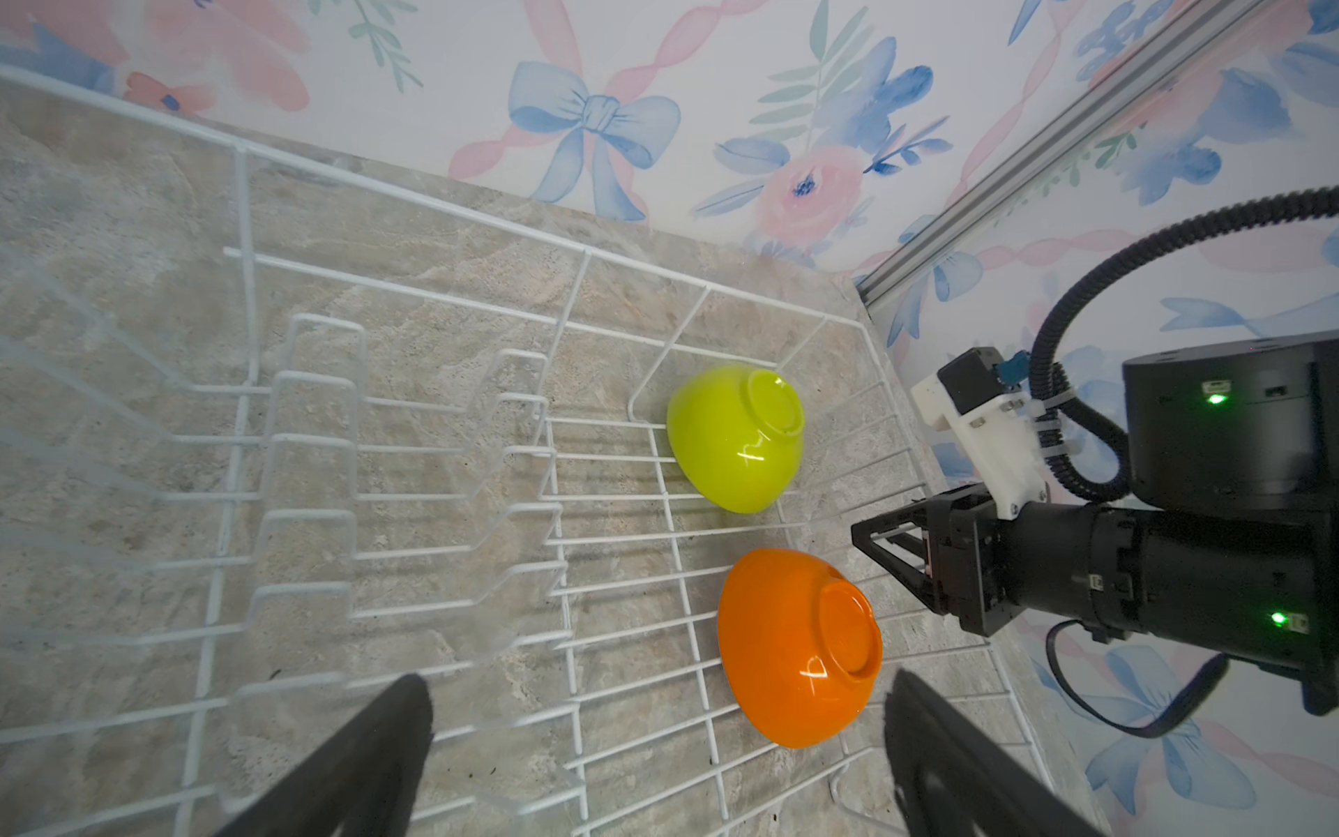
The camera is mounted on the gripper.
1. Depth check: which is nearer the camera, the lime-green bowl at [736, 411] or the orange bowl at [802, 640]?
orange bowl
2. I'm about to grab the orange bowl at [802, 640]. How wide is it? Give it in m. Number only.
0.10
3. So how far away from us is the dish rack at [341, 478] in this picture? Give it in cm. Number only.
25
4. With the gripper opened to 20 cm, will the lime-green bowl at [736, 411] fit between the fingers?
yes
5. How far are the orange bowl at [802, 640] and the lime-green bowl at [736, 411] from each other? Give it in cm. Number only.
14
